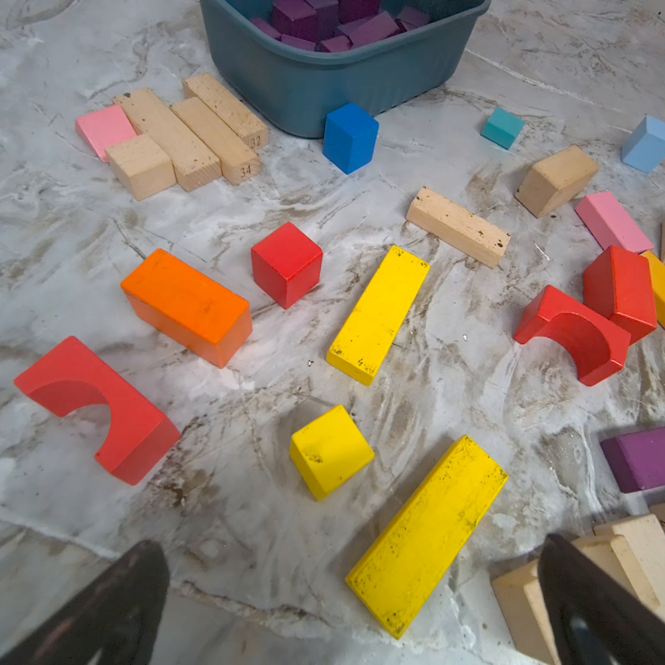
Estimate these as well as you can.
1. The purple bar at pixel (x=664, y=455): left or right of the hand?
right
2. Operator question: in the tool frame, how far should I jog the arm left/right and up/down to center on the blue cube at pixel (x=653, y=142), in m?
right: 0.277 metres / up: 0.088 metres
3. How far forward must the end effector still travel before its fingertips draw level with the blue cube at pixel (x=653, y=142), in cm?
32.2 centimetres
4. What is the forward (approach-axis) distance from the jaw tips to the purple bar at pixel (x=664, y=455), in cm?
9.7 centimetres
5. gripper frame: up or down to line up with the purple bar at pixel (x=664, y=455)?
down
